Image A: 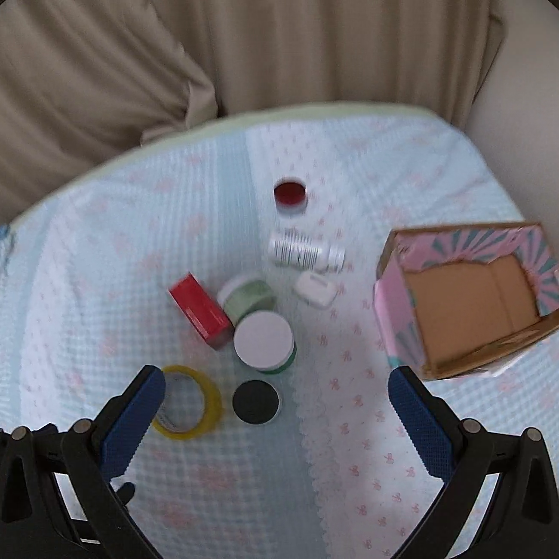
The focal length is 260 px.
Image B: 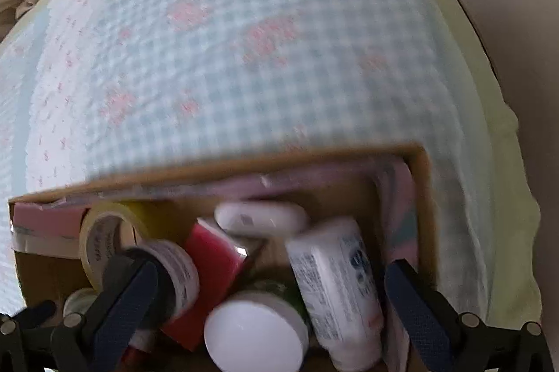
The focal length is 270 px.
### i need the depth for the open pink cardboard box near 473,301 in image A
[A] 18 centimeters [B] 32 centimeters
B

